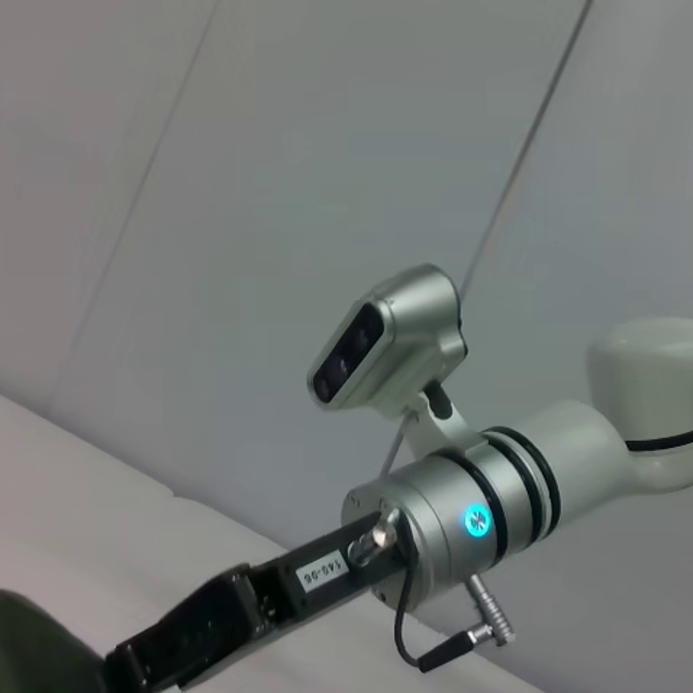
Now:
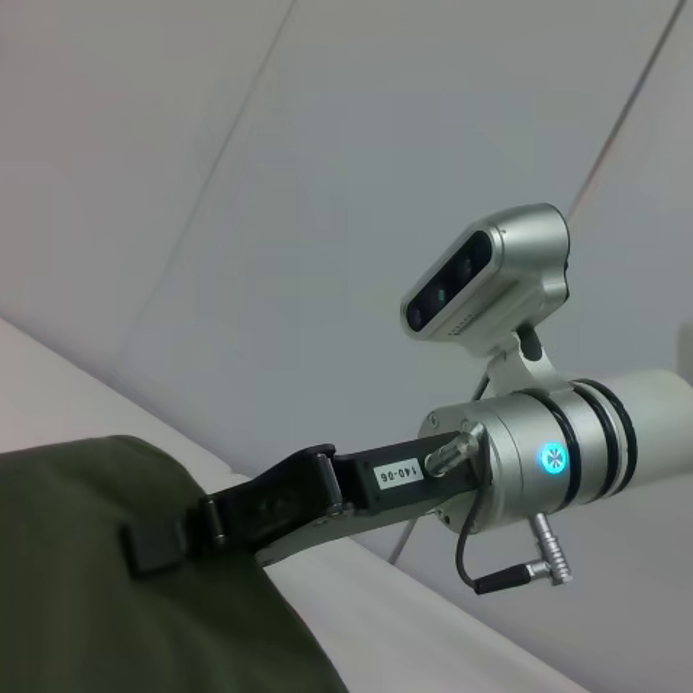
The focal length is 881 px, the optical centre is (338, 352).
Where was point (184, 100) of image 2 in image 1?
[105, 125]
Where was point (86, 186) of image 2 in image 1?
[9, 216]
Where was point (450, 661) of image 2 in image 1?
[398, 670]
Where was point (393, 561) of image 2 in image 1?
hidden
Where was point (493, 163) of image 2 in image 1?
[415, 174]
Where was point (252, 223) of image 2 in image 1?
[181, 245]
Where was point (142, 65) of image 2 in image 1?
[61, 93]
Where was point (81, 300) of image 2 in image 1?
[11, 332]
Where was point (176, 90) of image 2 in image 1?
[96, 116]
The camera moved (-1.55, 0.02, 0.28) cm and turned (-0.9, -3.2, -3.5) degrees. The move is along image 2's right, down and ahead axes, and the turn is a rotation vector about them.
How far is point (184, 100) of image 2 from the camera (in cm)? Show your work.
In image 1: (105, 125)
Lens distortion: small
Without the rotation = (105, 125) rotated by (0.9, 3.2, 3.5) degrees = (171, 101)
Shift in x = 171 − 184 = -13 px
Pixels from centre = 171 − 338 = -167 px
Depth = (focal length × move right − pixels from centre × move ahead) / shift = (881 × (-1.55) − (-167) × 0.28) / (-13) = (-1365.55 − (-46.76)) / (-13) = -1318.79 / (-13) = 101.4 cm
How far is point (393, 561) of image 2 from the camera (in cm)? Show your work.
In image 1: hidden, so can't triangulate
Depth by eye ≈ 85.8 cm
